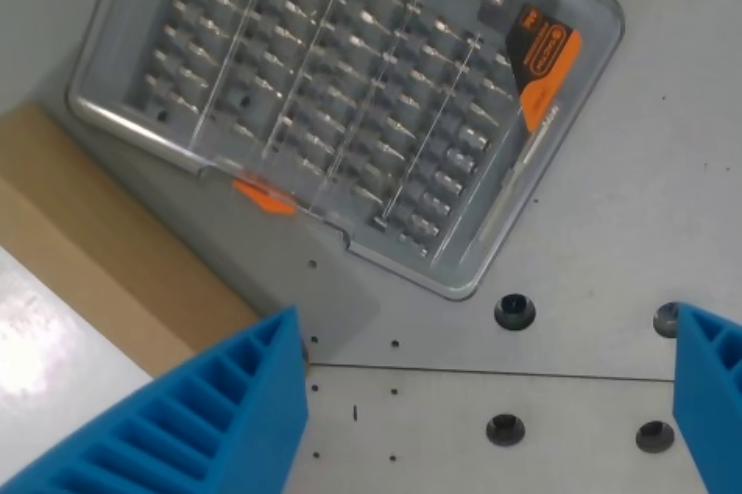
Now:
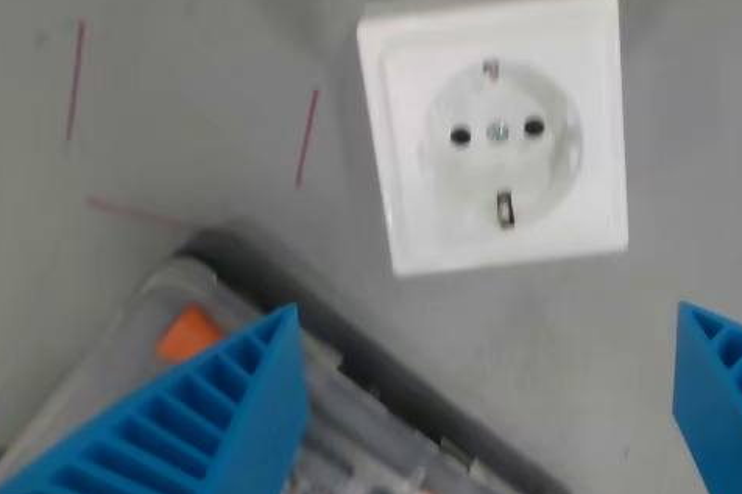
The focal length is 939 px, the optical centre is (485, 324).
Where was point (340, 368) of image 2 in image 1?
out of view
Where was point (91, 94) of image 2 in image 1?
out of view
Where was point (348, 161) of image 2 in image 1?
out of view
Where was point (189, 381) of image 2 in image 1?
out of view
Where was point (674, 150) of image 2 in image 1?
out of view
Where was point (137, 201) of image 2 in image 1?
out of view
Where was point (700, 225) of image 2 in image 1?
out of view
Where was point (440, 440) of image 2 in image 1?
out of view
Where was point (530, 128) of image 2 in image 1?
out of view
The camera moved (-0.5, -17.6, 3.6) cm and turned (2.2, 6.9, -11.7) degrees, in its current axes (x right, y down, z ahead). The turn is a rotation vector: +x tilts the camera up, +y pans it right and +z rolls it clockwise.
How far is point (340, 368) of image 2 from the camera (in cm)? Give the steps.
Same point in image 1: out of view, so can't triangulate
Depth by eye ~ 28.9 cm
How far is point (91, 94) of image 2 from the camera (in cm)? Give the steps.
Same point in image 1: out of view, so can't triangulate
Depth by eye ~ 26.8 cm
